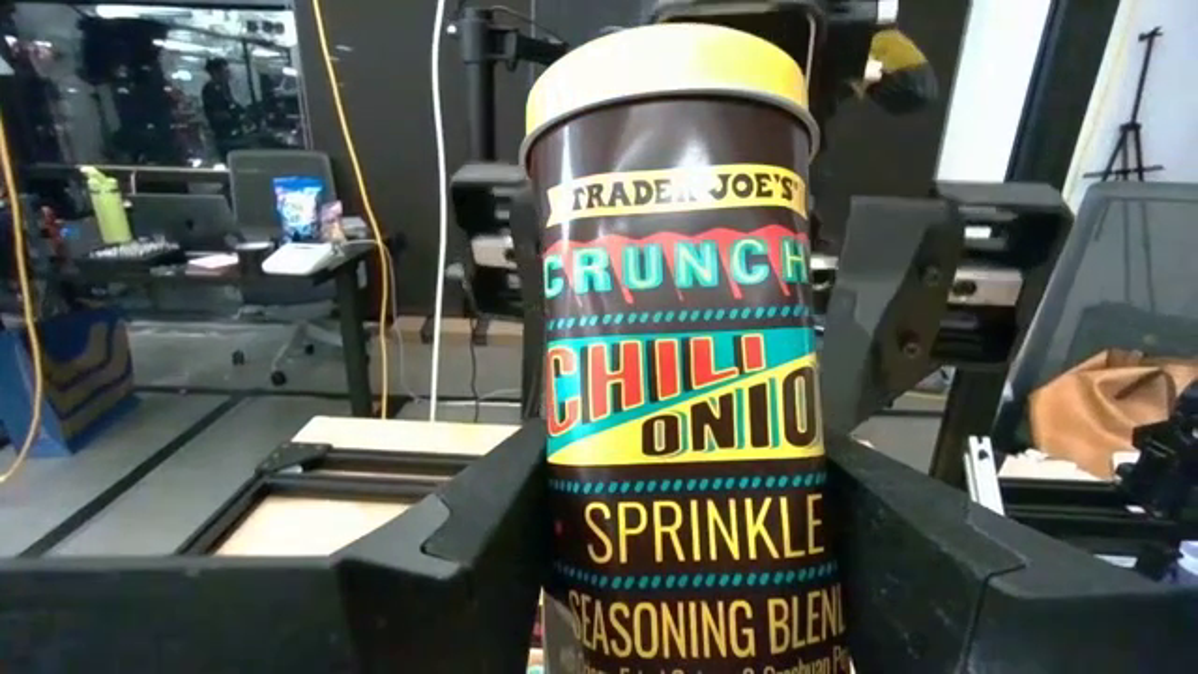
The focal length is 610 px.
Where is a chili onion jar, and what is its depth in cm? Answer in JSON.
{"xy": [678, 337], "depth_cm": 8.1}
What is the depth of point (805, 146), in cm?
9.4
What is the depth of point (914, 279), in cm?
15.0
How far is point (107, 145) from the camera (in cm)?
292.4
